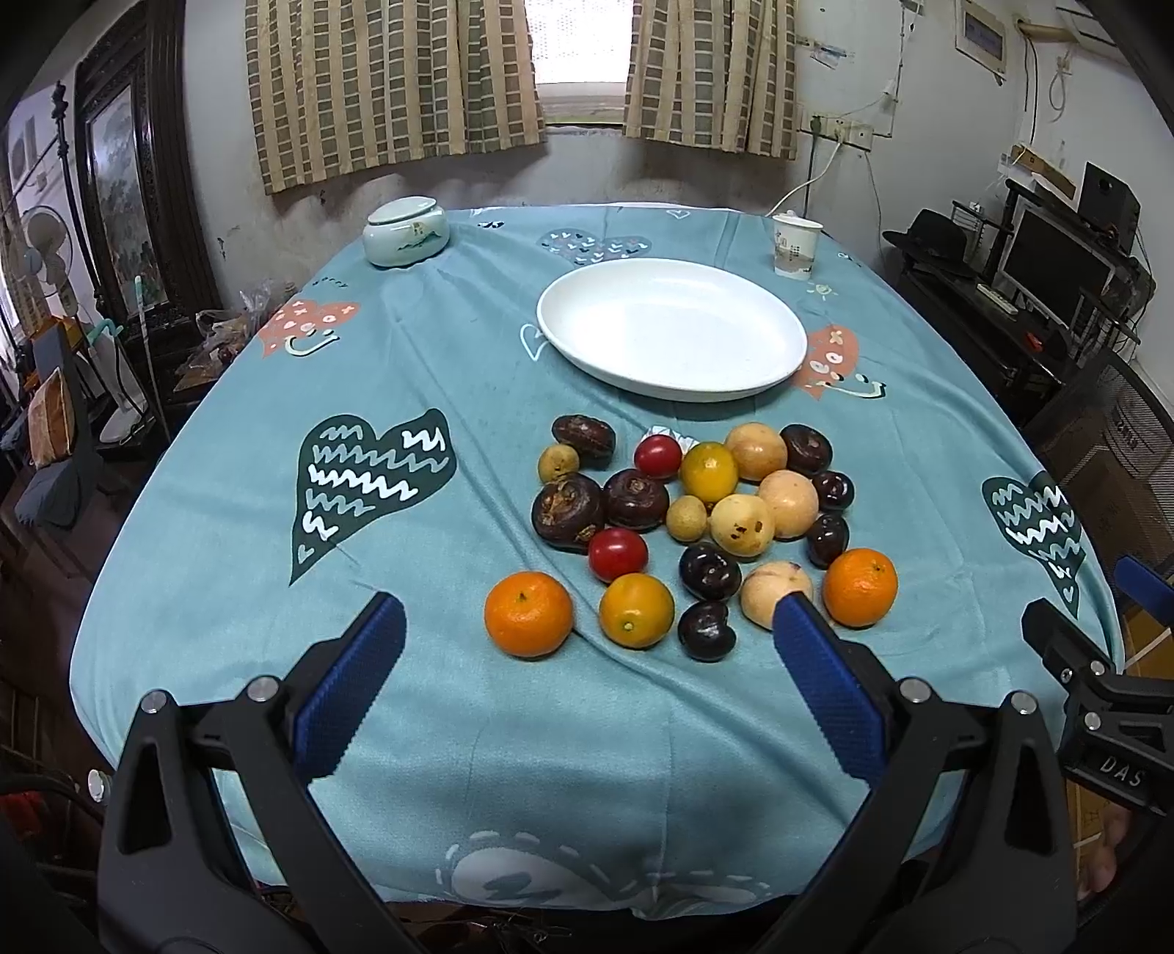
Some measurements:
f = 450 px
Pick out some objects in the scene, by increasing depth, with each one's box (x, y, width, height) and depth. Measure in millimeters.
1. black shiny plum: [677, 601, 59, 62]; 209 mm
2. small yellow fruit: [740, 561, 74, 69]; 220 mm
3. black shiny plum: [679, 542, 63, 59]; 227 mm
4. red cherry tomato: [588, 528, 61, 55]; 238 mm
5. small yellow fruit: [710, 494, 65, 63]; 239 mm
6. black shiny plum: [806, 513, 44, 56]; 242 mm
7. dark brown water chestnut: [531, 473, 74, 80]; 257 mm
8. small yellow fruit: [757, 470, 63, 69]; 258 mm
9. small yellow fruit: [666, 495, 42, 48]; 259 mm
10. dark brown water chestnut: [603, 469, 67, 62]; 267 mm
11. black shiny plum: [811, 470, 44, 41]; 268 mm
12. small yellow fruit: [538, 444, 42, 40]; 289 mm
13. red cherry tomato: [634, 434, 49, 46]; 291 mm
14. dark brown water chestnut: [552, 415, 64, 51]; 294 mm
15. black shiny plum: [780, 423, 53, 54]; 298 mm
16. white oval plate: [537, 258, 271, 144]; 428 mm
17. white paper cup: [773, 211, 50, 69]; 499 mm
18. white ceramic jar: [362, 196, 88, 72]; 545 mm

